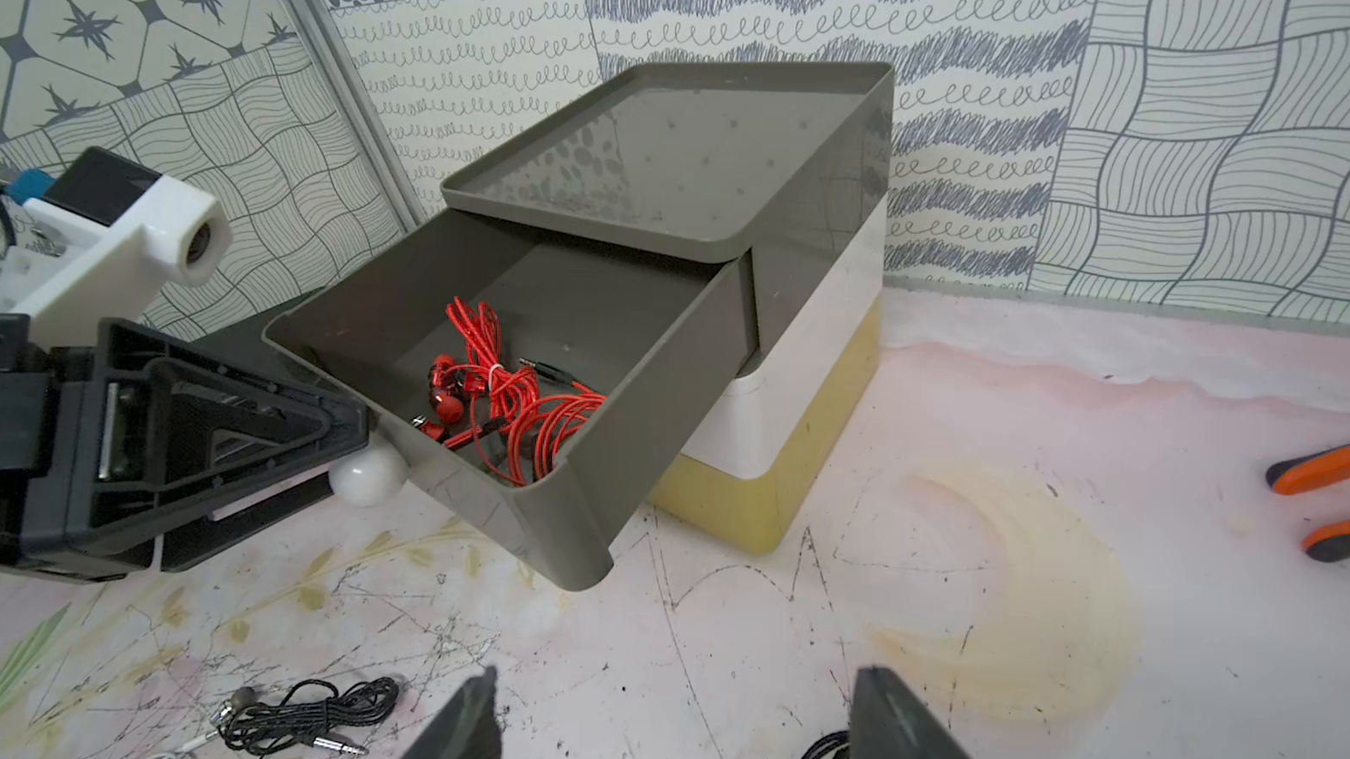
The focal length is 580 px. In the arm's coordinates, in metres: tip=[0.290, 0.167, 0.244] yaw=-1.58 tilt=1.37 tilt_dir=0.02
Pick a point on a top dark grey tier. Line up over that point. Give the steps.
Top dark grey tier: at (641, 403)
Where the gripper would land: below the image
Gap right in the image ≈ -0.019 m
Gap up in the image ≈ 0.114 m
Image right, in the arm's axes = (cos(yaw), sin(yaw)) = (cos(-1.58), sin(-1.58)) = (-0.009, -1.000)
Image up, in the arm's axes = (-sin(yaw), cos(yaw)) = (1.000, -0.009)
Move = gap right × image right + gap up × image up = -0.019 × (-0.009, -1.000) + 0.114 × (1.000, -0.009) = (0.114, 0.018) m
Target = tip + move = (0.290, 0.167) + (0.114, 0.018) = (0.404, 0.185) m
Length of the move = √(0.114² + 0.018²) = 0.115 m
Already lined up (within 0.02 m)? 0.115 ≥ 0.02, so no
